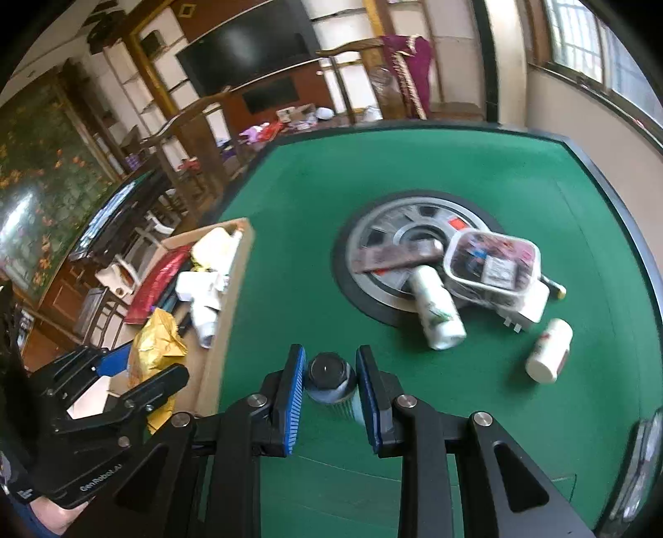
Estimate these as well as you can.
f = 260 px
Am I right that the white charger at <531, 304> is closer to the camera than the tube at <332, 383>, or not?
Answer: nope
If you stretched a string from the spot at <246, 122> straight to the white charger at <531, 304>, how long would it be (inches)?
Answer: 105.2 in
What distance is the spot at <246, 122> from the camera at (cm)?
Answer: 204.2 cm
